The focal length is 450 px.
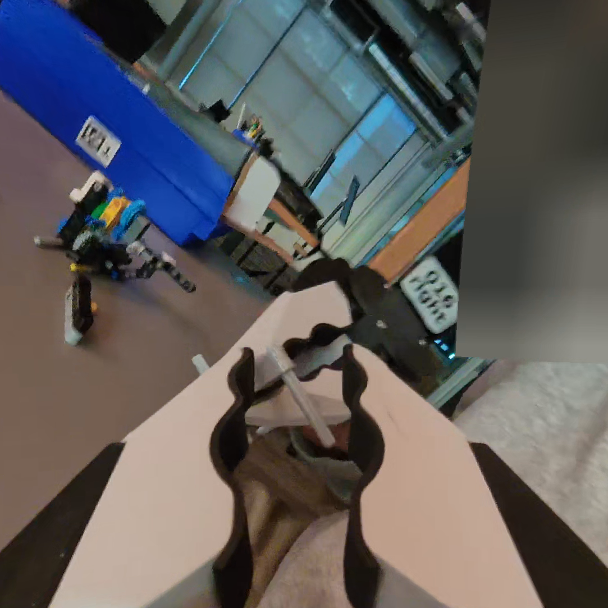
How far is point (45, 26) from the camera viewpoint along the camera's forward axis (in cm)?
52.5

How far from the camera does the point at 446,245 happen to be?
0.853 feet

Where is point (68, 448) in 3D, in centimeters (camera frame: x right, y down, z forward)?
(-9.8, 6.2, 17.9)

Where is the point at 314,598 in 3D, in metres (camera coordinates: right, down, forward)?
(0.005, 0.133, 0.180)

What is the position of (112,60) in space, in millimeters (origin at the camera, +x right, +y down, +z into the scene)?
(-218, -261, 583)

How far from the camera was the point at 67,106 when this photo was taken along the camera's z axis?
0.543 metres

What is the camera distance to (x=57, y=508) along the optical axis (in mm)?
73

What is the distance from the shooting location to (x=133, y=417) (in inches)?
8.93

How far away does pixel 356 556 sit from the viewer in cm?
6.7

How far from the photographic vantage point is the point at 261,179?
610mm

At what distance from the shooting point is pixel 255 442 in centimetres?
30.7

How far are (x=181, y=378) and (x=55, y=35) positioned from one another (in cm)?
42.0

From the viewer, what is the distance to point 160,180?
55.3 centimetres
